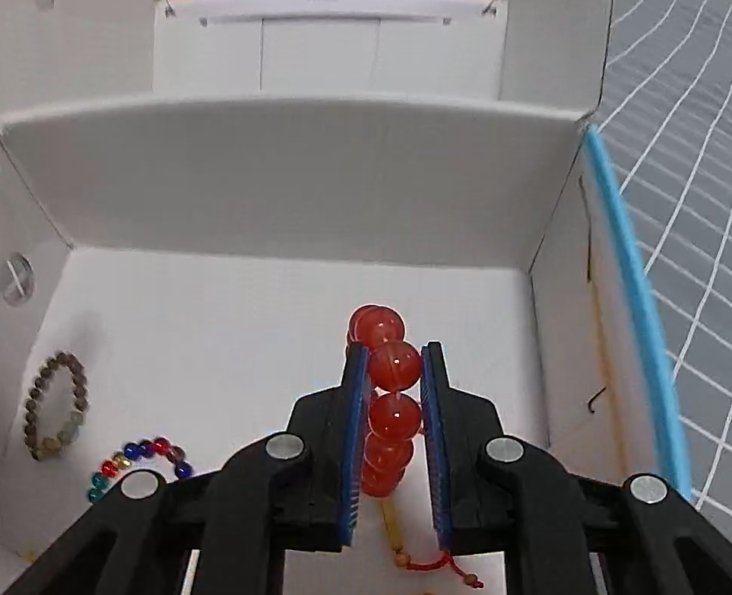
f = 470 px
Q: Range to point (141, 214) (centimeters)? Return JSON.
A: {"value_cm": 26.1}
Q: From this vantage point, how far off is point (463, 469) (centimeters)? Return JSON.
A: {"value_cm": 7.5}
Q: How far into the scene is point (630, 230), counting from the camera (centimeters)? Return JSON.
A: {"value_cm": 15.2}
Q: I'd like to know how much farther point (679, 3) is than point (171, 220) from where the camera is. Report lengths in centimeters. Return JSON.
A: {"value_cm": 28.2}
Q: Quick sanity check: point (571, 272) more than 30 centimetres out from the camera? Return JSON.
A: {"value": false}
